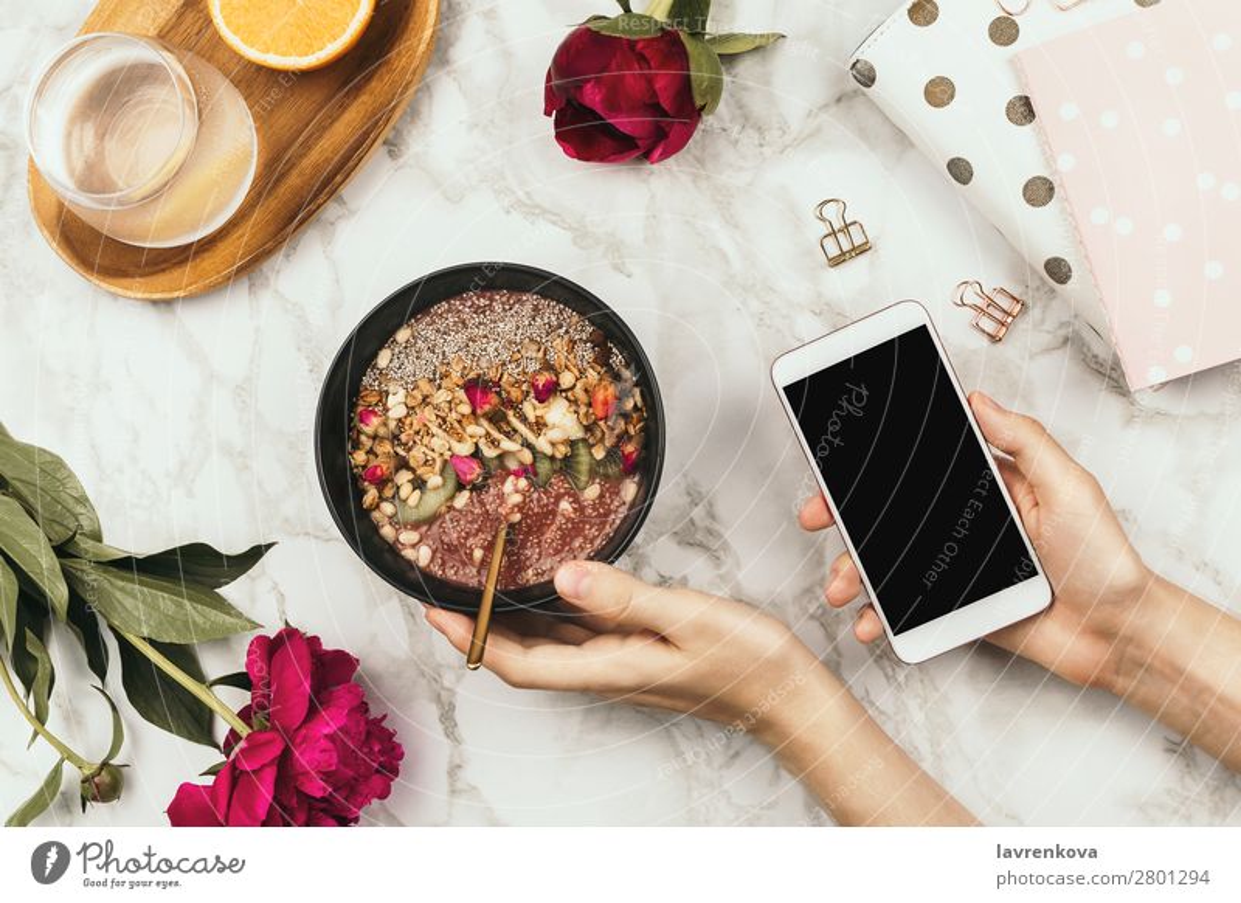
Input: Does the smoothie bowl near (489, 435) measure less than 20 centimeters from side to side?
Output: yep
Input: The white smartphone near (911, 481): how wide?
Output: 7 centimeters
Input: How long is the white smartphone near (911, 481) from one end to the other?
Output: 14 centimeters
Input: From this vantage point, how far off is the black ceramic bowl near (349, 388)?
Output: 57 centimeters
